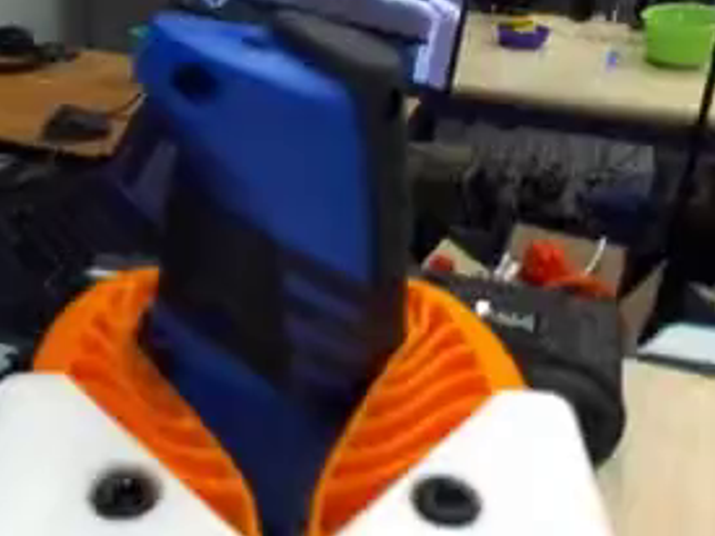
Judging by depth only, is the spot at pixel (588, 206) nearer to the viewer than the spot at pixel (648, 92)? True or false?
false
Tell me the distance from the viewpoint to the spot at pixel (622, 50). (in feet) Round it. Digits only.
9
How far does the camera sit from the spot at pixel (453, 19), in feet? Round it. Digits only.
5
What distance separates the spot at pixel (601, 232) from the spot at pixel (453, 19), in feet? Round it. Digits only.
5
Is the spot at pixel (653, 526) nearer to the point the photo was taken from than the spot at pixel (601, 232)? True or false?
true
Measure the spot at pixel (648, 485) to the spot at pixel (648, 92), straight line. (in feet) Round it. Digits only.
6
